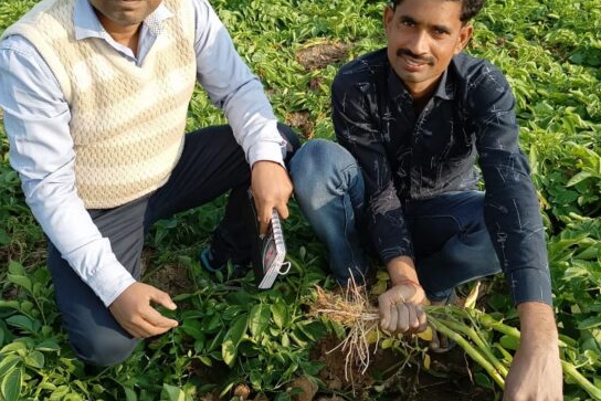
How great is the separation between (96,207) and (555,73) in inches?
97.8

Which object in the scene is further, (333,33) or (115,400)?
(333,33)

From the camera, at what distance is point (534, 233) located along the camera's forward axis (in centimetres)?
193

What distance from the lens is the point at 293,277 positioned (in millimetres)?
2452

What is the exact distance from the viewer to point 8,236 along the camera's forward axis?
270 cm

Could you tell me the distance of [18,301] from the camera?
2.38 meters

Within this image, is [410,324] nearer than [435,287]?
Yes

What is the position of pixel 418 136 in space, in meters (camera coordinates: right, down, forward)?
(0.38, -0.21, 2.26)

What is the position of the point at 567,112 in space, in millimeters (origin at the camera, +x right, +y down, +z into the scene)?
(1225, -406, 3241)

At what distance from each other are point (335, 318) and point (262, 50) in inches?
87.4

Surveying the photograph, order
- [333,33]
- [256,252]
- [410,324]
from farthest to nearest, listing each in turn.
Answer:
[333,33] > [256,252] > [410,324]

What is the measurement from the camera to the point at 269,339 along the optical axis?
7.43 feet

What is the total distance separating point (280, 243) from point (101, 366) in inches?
27.5

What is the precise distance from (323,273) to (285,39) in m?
2.12

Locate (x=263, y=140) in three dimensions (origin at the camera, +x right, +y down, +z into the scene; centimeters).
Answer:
(-12, -19, 230)

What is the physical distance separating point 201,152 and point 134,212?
1.05 ft

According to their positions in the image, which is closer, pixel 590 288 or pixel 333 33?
pixel 590 288

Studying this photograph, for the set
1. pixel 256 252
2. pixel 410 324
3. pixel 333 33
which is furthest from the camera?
pixel 333 33

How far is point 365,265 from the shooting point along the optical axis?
2465 millimetres

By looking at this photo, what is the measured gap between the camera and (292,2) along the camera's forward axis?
15.3 ft

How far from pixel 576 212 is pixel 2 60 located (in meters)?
2.11

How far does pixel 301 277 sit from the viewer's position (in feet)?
8.03

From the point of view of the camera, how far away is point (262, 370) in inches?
88.8
